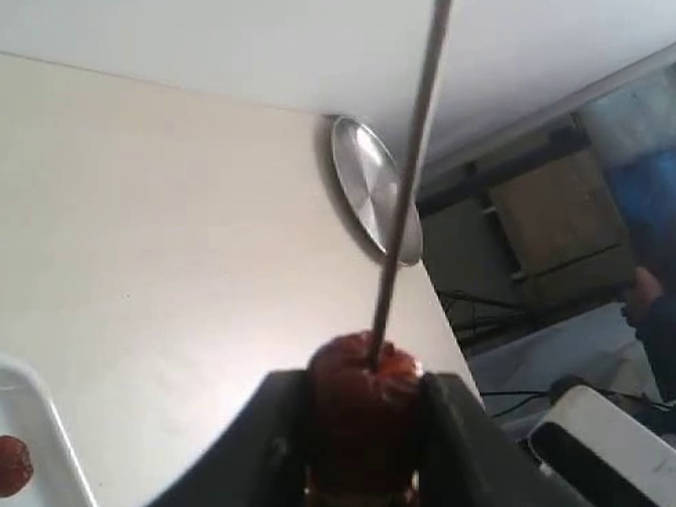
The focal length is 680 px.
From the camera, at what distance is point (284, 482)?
95mm

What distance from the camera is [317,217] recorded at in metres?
0.69

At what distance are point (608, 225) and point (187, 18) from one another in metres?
3.87

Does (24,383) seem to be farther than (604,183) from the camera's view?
No

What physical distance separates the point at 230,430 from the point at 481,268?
393.4 cm

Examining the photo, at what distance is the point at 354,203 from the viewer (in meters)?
0.78

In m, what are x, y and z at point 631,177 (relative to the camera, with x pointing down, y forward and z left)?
(-0.414, 3.664, -1.596)

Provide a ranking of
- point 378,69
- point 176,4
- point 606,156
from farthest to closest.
1. point 606,156
2. point 378,69
3. point 176,4

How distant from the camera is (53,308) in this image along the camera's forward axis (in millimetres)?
376

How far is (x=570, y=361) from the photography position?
2233 millimetres

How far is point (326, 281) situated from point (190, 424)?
0.25 meters

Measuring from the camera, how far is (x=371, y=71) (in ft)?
2.41

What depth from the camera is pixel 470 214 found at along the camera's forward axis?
4.23m

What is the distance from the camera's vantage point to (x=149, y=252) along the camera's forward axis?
1.504ft

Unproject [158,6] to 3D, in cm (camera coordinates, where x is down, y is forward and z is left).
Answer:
(-15.8, 43.8, 11.5)

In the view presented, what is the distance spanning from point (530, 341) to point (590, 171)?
6.648 ft

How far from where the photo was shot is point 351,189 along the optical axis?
0.79m

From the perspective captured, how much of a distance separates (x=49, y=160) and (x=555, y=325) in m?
2.24

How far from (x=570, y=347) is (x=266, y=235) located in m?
1.92

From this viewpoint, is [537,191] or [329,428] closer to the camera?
[329,428]

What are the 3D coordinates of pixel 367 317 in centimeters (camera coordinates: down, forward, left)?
(6.5, 69.6, -3.0)

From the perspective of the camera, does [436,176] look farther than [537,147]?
No

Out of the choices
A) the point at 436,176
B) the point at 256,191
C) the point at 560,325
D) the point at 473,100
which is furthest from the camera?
the point at 560,325
